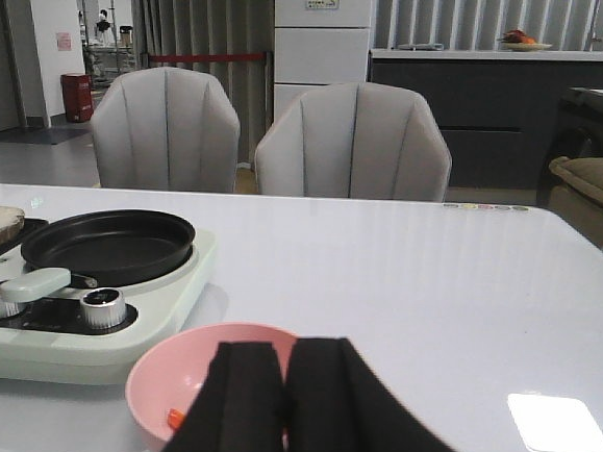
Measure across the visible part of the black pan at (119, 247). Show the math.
Physical size: about 15.7 cm
Opposite edges: (22, 254), (190, 243)
Apparent size = sqrt((190 - 22)^2 + (254 - 243)^2) = 168 px
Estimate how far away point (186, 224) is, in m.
0.56
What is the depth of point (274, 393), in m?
0.09
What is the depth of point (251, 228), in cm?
76.6
